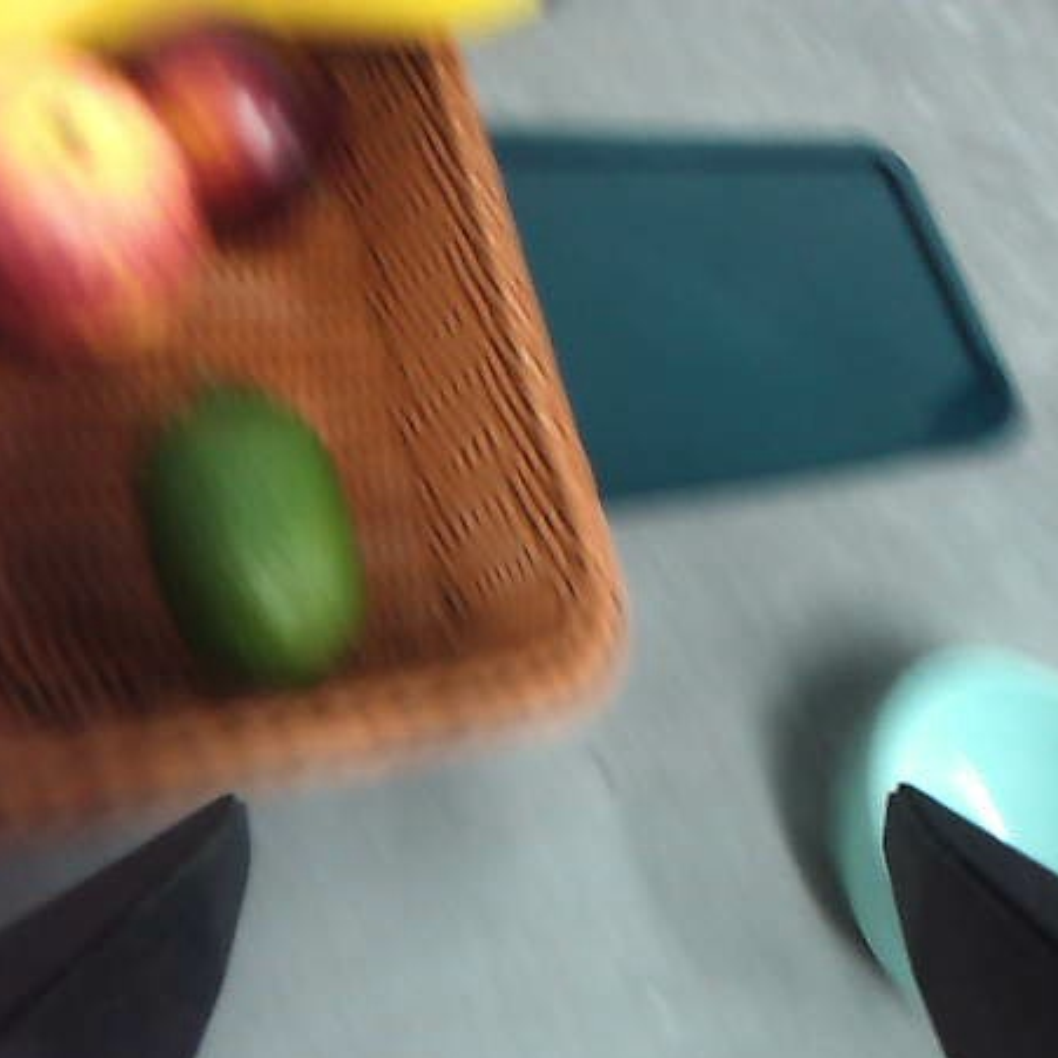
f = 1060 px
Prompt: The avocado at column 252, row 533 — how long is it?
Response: About 0.082 m

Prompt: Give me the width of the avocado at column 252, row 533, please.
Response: About 0.050 m

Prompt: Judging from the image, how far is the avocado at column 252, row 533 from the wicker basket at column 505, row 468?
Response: About 0.082 m

